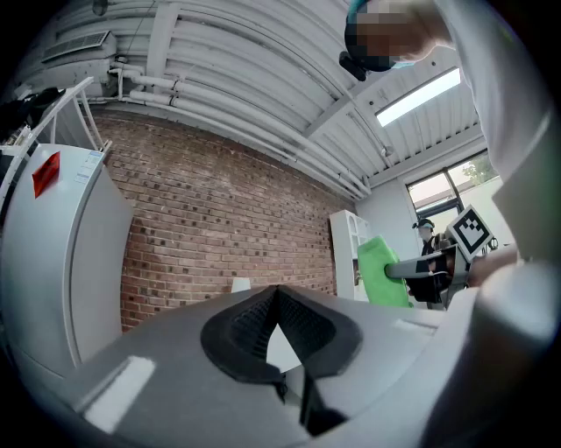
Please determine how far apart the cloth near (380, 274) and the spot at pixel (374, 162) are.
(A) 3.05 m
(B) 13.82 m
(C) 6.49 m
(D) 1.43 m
A
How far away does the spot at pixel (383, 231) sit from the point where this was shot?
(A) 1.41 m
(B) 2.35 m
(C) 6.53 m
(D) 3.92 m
B
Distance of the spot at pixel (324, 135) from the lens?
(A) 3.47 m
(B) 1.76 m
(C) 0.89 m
B
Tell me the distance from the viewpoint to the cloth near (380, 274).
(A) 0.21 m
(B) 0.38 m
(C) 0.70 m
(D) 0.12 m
A
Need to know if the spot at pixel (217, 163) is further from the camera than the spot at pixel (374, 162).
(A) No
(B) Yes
A
